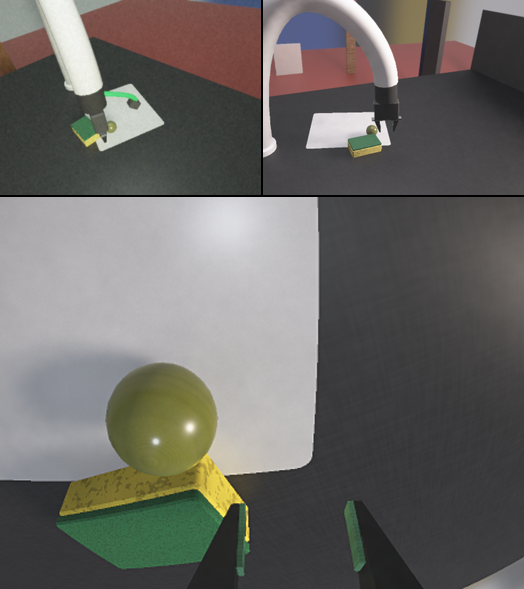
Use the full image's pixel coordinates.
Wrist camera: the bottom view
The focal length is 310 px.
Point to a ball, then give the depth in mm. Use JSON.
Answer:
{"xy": [162, 419], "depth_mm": 85}

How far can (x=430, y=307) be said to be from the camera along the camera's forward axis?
0.346 ft

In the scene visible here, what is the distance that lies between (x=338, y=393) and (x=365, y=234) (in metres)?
0.066

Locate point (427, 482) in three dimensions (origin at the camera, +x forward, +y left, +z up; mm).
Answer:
(178, -110, -59)

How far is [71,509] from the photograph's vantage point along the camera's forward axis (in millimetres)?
132

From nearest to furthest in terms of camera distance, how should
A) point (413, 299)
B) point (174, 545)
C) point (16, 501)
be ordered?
point (413, 299) → point (174, 545) → point (16, 501)

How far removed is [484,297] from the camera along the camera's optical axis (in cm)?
10.3

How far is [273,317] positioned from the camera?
0.106 metres

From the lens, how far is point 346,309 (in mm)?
105

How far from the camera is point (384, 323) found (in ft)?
0.358

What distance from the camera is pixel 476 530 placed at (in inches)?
9.95

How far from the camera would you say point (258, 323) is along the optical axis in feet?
0.350

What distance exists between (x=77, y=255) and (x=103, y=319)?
0.026 m

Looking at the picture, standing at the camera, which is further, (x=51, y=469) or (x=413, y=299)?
(x=51, y=469)

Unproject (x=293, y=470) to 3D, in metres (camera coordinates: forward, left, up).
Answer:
(0.156, -0.016, -0.041)

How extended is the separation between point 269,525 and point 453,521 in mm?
175

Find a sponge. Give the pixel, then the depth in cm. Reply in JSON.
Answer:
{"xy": [148, 515], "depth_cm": 12.1}

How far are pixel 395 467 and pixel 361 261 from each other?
0.391ft
